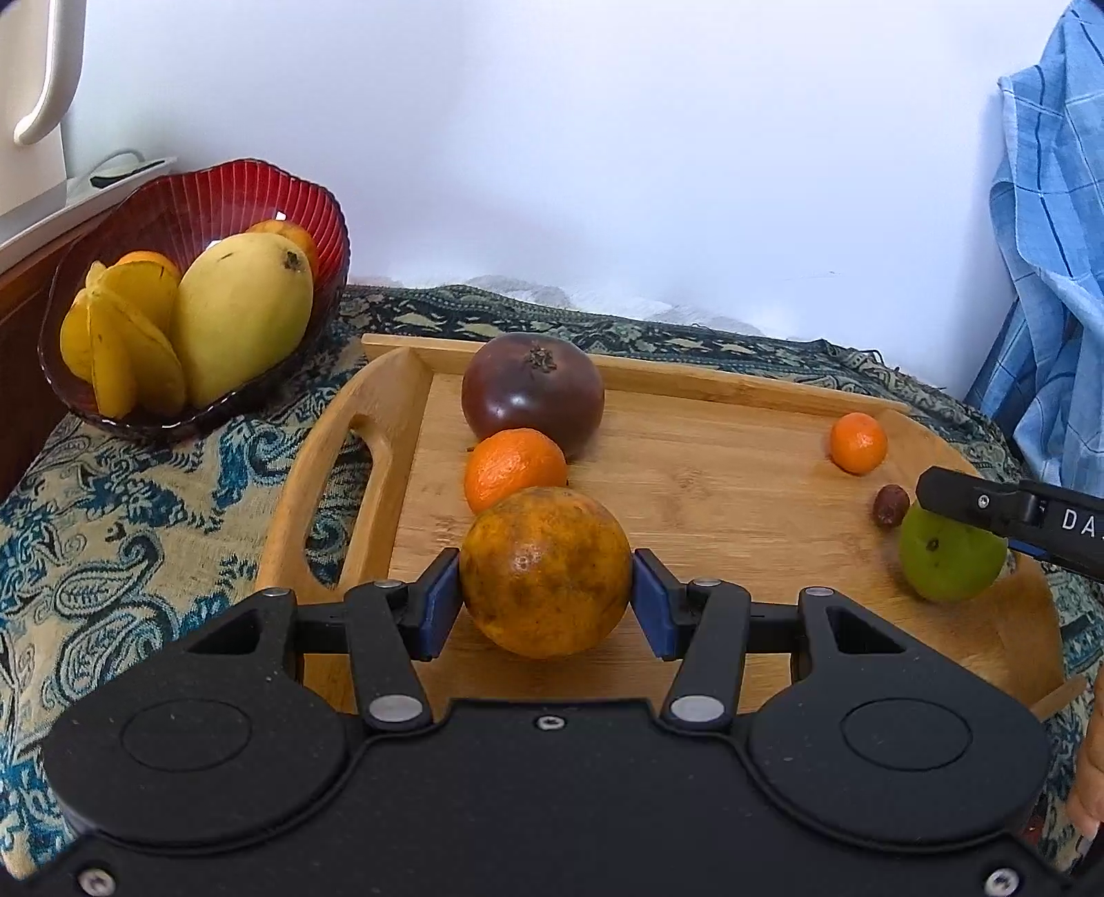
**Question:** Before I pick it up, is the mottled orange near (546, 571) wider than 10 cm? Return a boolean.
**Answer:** false

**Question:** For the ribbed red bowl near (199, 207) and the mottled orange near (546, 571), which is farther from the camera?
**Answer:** The ribbed red bowl is further away.

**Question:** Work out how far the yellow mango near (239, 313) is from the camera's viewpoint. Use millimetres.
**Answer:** It's about 211 mm away.

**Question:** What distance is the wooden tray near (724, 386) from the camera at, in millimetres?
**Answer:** Approximately 300 mm.

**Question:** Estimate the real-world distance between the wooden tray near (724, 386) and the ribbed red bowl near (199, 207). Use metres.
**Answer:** roughly 0.384 m

